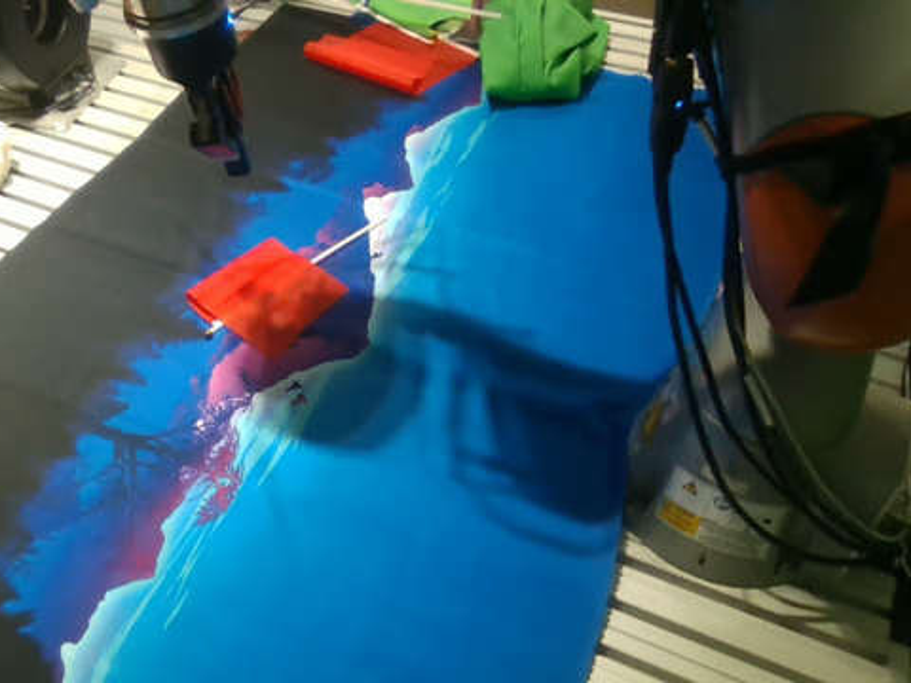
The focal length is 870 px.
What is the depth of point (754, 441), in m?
0.66
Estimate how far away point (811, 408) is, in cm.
64.2
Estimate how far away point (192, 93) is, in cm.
72.4
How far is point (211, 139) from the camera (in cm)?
73.0
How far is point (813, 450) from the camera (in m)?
0.64
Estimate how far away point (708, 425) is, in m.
0.68
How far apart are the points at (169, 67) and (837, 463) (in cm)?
60.0
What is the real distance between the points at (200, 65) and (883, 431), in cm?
59.6
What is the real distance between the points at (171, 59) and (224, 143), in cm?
8.3
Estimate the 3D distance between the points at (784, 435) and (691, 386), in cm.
7.8
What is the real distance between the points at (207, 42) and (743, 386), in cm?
49.3
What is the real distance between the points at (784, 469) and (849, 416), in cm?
5.9
